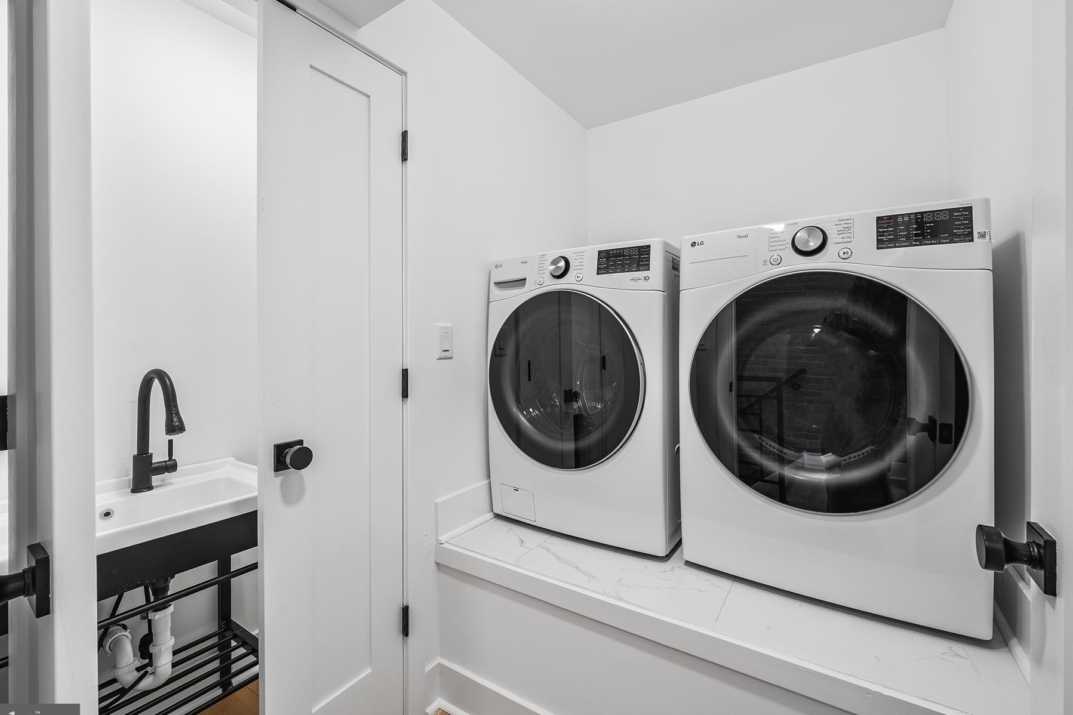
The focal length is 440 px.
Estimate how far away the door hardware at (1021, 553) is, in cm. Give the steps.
Endpoints: (977, 558), (1056, 558)
Physical size ≈ 10.2 cm
Size in the image = 1056 - 977 = 79 px
Depth = focal length · physical size / size in the image = 440 · 10.2 / 79 = 56.8 cm
